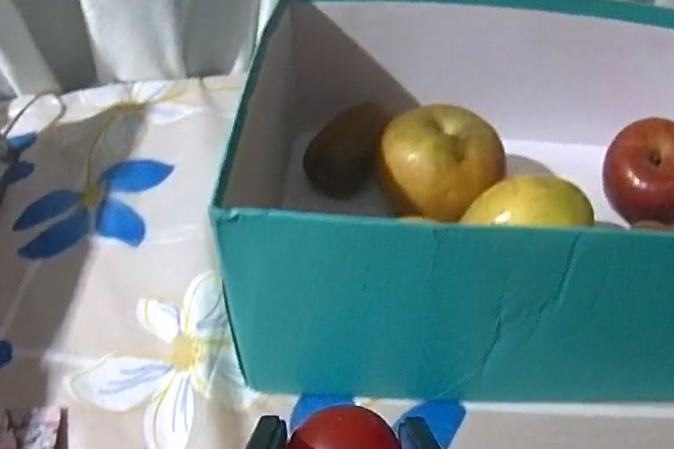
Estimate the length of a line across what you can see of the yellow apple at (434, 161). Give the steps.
Physical size: about 6.5 cm
Endpoints: (379, 153), (504, 171)
Apparent size = sqrt((504 - 379)^2 + (171 - 153)^2) = 126 px
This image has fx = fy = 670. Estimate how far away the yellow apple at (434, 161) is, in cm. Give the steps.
Depth = focal length * physical size / apparent size = 670 * 6.5 / 126 = 34.6 cm
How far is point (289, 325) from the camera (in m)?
0.264
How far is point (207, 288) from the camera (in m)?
0.335
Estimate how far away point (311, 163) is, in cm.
37.9
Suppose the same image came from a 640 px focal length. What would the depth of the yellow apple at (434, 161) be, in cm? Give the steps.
Depth = focal length * physical size / apparent size = 640 * 6.5 / 126 = 33.0 cm
